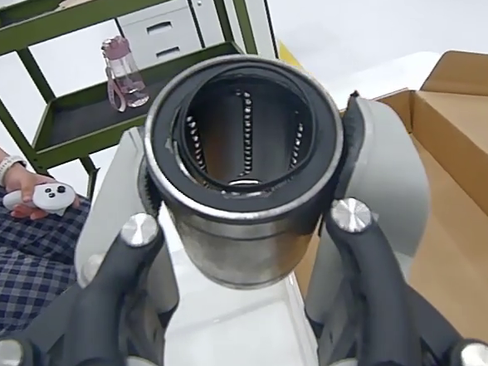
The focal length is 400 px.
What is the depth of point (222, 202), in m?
0.098
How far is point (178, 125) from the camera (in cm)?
11.0
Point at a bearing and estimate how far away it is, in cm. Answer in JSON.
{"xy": [239, 206], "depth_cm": 9.8}
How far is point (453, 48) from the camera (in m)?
1.882
